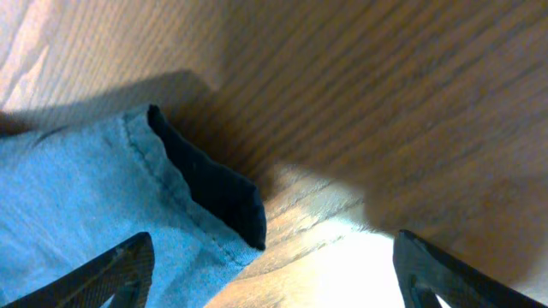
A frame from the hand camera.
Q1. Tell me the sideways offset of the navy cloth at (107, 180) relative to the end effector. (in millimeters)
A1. left: 77

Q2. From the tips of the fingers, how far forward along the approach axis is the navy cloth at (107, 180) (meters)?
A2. 0.040

